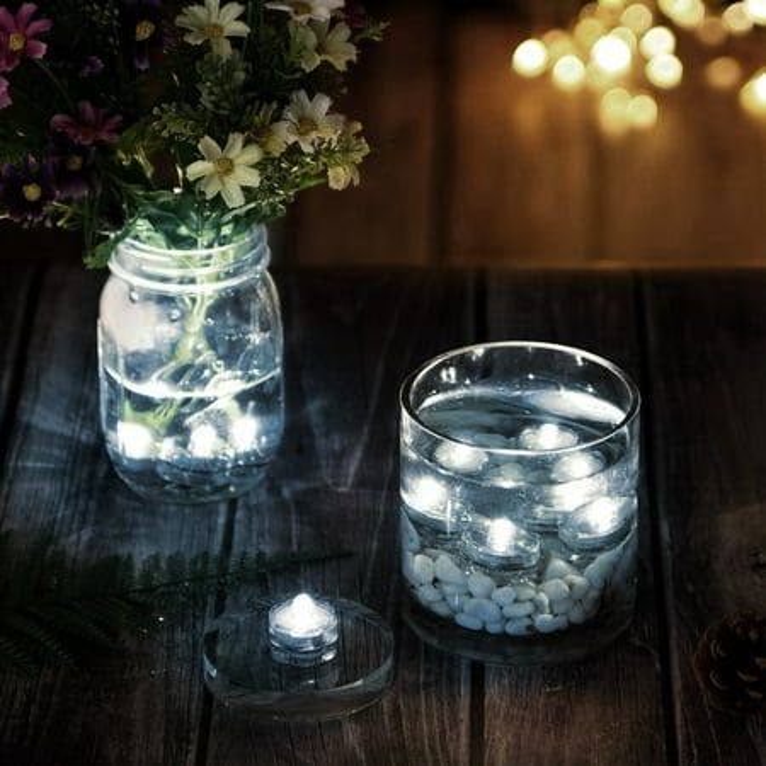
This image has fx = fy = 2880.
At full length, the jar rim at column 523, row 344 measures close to 0.1 metres.
